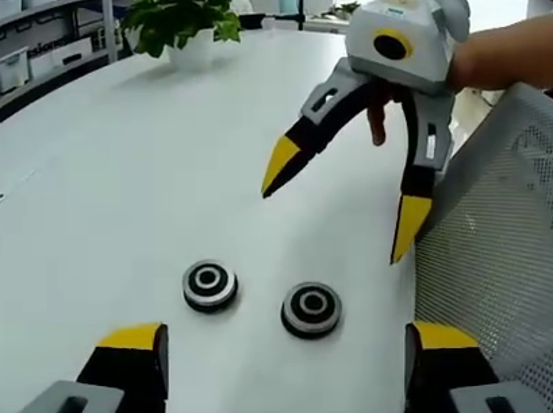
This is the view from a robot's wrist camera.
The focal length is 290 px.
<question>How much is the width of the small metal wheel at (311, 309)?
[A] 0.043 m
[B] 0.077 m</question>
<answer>A</answer>
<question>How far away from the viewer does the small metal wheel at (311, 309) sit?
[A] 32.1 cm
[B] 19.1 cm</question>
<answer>B</answer>
